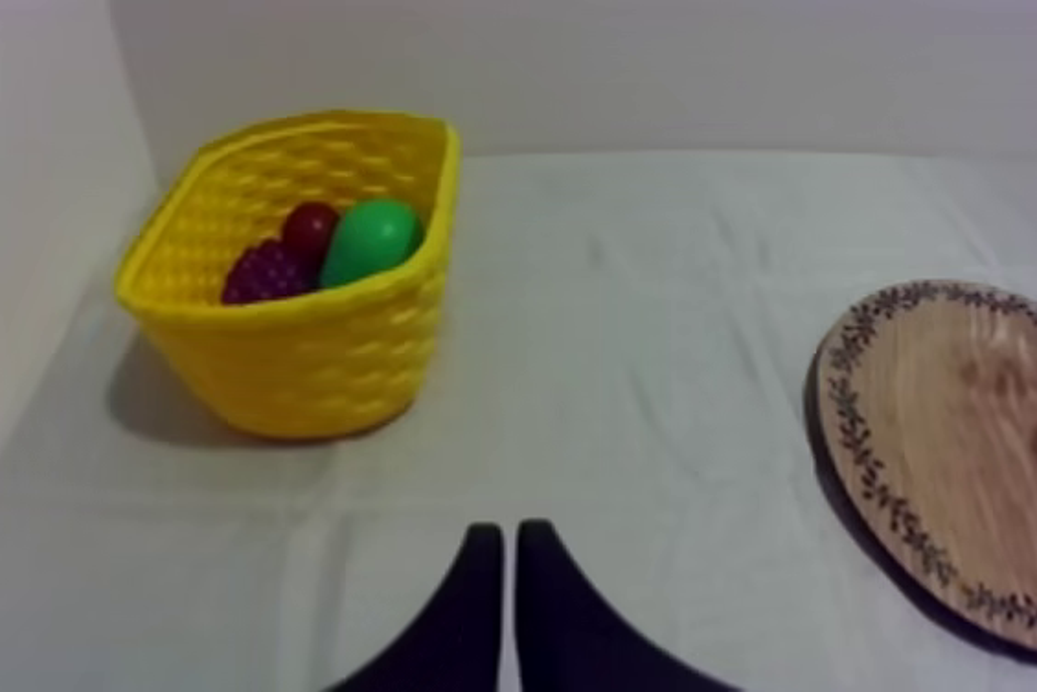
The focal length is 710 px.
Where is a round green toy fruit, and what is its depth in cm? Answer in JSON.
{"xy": [379, 234], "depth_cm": 40.0}
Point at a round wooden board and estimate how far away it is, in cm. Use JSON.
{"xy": [958, 403], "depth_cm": 35.8}
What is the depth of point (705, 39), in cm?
54.6
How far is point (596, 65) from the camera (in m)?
0.57
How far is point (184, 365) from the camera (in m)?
0.34
